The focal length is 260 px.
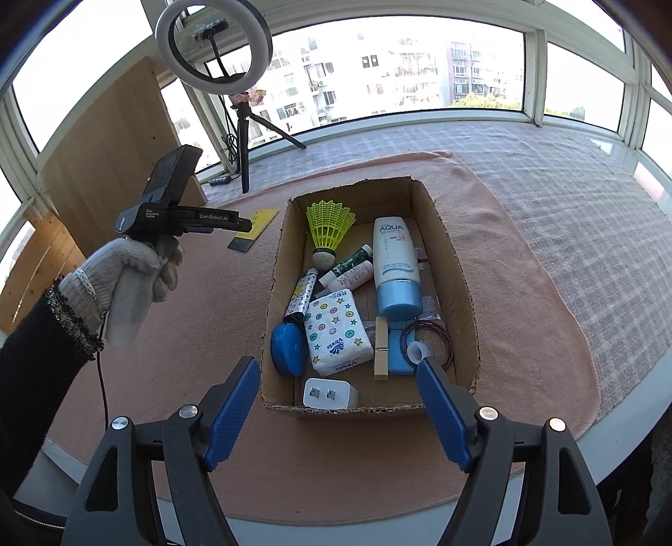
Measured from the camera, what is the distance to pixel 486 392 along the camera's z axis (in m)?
0.201

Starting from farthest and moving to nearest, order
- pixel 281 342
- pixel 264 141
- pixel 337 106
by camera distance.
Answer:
pixel 264 141 > pixel 337 106 > pixel 281 342

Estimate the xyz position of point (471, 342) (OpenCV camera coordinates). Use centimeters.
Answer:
(10.4, 3.9, 18.1)

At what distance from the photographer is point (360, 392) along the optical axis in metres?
0.228

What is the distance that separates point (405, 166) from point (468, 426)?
1.505 ft

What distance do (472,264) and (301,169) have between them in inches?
15.58

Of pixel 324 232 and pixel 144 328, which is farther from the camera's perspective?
pixel 144 328

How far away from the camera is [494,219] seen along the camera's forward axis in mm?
308

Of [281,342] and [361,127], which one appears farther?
[361,127]

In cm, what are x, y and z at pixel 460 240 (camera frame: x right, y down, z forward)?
(15.9, -6.6, 30.3)

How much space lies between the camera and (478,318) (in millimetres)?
243

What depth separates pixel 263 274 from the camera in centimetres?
34.6

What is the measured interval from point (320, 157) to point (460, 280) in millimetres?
444

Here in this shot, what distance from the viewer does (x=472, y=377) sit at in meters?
0.168

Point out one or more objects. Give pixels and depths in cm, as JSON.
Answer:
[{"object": "sunscreen tube", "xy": [395, 268], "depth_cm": 25.3}, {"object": "box", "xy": [445, 239], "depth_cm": 23.3}, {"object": "tissue pack", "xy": [338, 336], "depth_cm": 22.7}, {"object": "white plug", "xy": [330, 393], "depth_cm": 18.1}, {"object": "yellow shuttlecock", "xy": [329, 226], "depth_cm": 30.0}, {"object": "blue case", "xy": [288, 349], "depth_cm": 21.8}]

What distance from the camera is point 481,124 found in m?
0.505

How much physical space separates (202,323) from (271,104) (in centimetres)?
55.0

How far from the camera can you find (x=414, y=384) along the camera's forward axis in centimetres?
21.9
